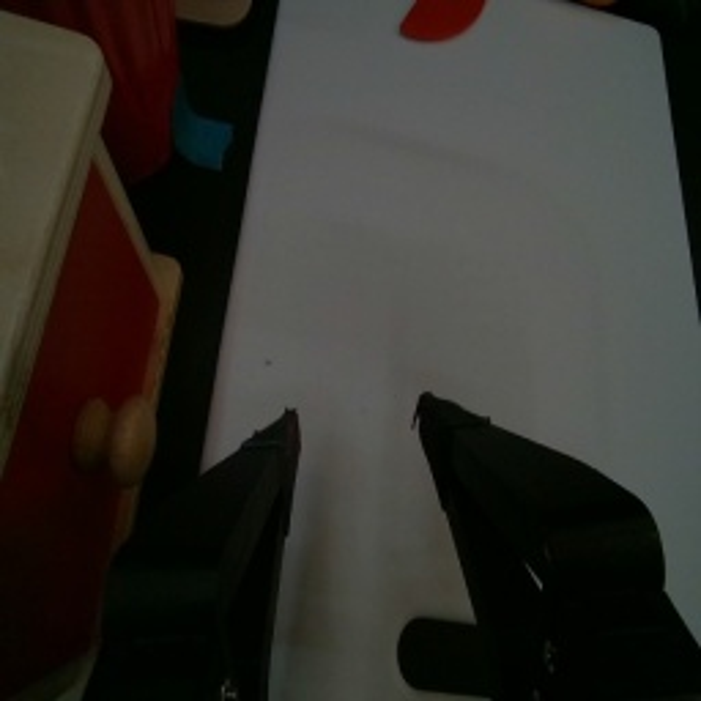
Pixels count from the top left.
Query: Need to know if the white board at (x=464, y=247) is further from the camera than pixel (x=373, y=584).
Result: yep
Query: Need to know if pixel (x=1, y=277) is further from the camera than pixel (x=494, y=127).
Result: nope
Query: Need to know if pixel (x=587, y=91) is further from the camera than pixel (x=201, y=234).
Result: yep
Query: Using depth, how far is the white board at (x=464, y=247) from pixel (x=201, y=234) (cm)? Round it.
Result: about 13cm
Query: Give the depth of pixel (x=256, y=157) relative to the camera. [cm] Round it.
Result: about 20cm
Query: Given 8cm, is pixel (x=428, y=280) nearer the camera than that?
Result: nope
